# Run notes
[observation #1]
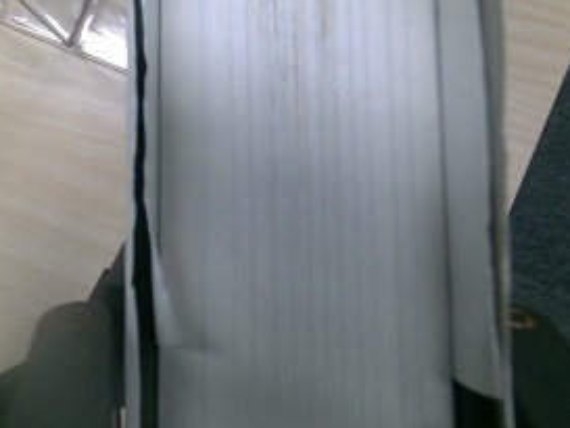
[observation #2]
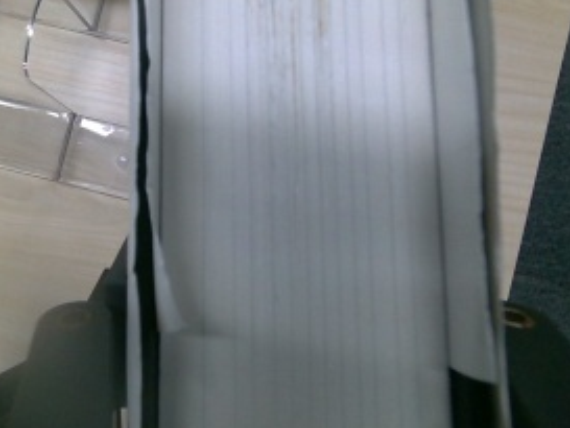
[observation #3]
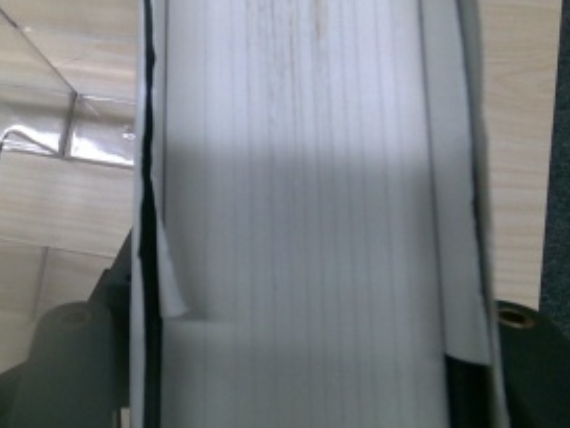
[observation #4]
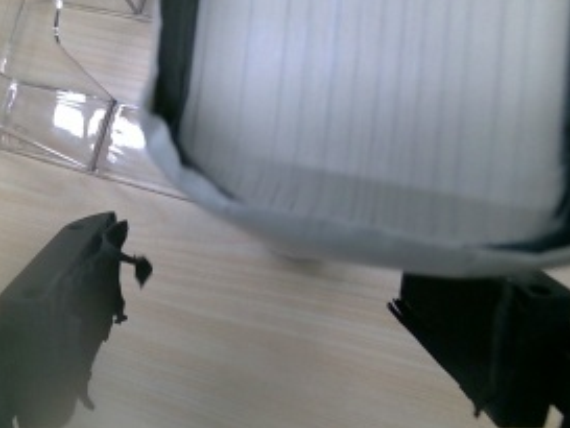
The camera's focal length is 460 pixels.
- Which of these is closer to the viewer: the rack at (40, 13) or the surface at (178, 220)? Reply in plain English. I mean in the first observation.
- The surface at (178, 220) is the nearer one.
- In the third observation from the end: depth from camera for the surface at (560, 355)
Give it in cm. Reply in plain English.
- I'd say 6.9 cm.
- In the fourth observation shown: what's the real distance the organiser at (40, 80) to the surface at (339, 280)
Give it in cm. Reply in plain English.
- Estimated: 22.1 cm.
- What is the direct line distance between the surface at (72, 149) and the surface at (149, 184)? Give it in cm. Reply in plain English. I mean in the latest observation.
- I get 5.6 cm.
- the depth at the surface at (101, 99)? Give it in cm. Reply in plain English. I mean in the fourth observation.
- It's roughly 26.7 cm from the lens.
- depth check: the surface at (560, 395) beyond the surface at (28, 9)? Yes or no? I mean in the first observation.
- no
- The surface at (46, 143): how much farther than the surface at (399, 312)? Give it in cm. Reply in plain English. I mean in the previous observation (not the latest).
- By about 19.5 cm.
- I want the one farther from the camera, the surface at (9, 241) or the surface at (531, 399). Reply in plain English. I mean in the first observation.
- The surface at (9, 241), I'd say.
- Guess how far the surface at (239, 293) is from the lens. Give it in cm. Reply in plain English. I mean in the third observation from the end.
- That's 6.8 cm.
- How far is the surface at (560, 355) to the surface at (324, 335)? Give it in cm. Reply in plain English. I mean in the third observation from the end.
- Close to 3.3 cm.
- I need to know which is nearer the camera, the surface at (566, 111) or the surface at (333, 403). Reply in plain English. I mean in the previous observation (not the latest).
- Should be the surface at (333, 403).
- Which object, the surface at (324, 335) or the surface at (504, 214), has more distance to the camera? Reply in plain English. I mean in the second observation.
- It would be the surface at (504, 214).
